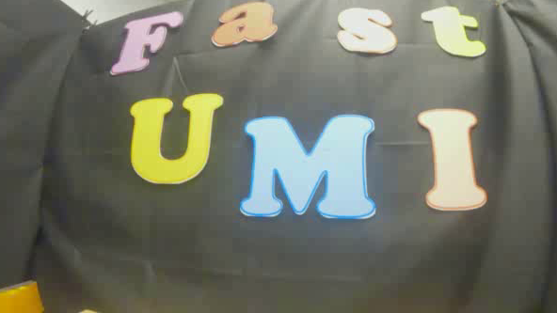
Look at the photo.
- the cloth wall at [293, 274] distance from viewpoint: 71 cm
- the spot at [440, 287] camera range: 63 cm
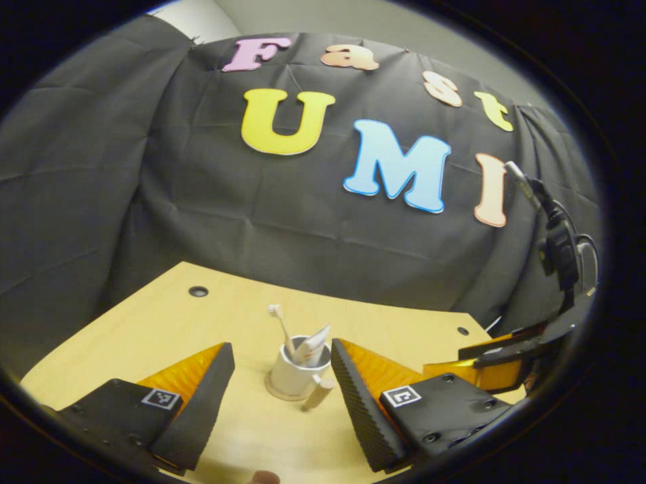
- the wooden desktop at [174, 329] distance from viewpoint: 37 cm
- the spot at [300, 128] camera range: 75 cm
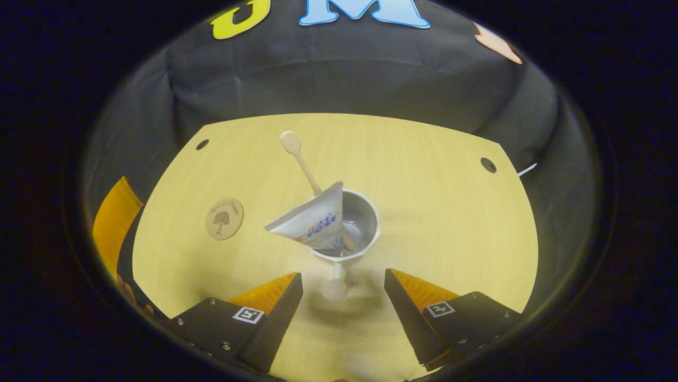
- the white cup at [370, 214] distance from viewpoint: 17 cm
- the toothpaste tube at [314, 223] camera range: 10 cm
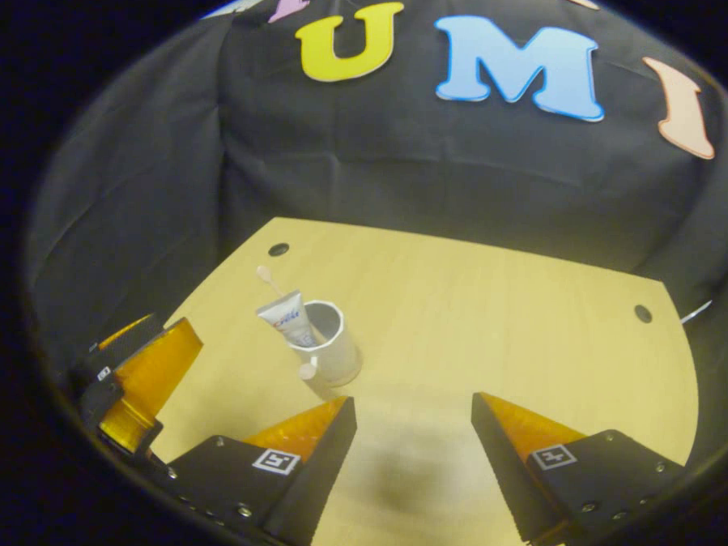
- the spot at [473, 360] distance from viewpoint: 34 cm
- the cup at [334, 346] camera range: 28 cm
